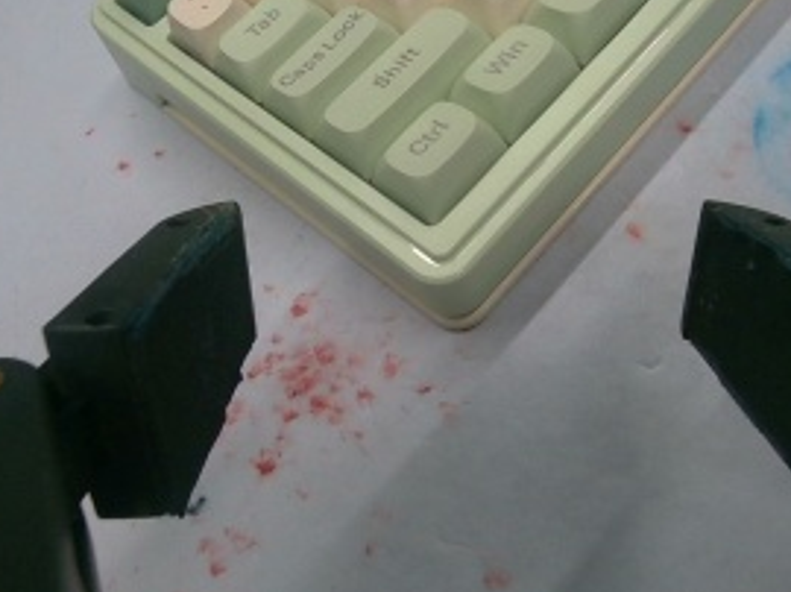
the Ctrl key at 440,139 grip opening: 2.1 centimeters.
the Ctrl key at 440,139 z-depth: 12.2 centimeters.
